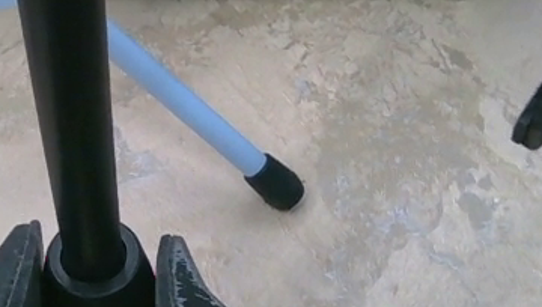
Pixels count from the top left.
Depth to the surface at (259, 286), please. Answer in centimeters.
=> Approximately 29.6 cm.
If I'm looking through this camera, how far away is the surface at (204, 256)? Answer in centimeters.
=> Somewhere near 30.3 cm.
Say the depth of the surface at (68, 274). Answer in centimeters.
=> It's roughly 11.1 cm from the lens.
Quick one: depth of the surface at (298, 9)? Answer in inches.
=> Roughly 17.3 in from the viewpoint.
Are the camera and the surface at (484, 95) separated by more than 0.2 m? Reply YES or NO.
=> YES
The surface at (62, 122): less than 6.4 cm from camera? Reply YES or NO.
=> NO
